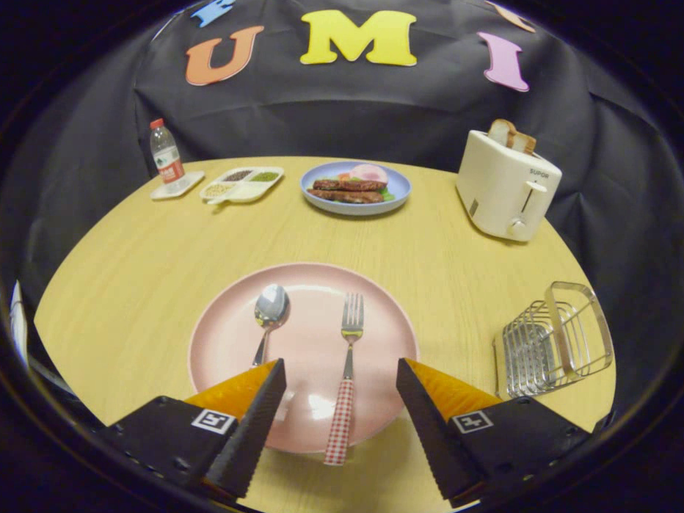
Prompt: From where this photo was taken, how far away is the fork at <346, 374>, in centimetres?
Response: 17 centimetres

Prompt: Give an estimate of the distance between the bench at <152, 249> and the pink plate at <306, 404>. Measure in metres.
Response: 0.35 metres

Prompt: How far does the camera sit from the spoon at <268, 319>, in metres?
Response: 0.20 metres

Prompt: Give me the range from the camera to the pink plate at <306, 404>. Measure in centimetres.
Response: 15 centimetres

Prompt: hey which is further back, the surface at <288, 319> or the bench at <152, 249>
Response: the bench at <152, 249>

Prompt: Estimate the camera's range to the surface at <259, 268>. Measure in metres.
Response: 0.28 metres

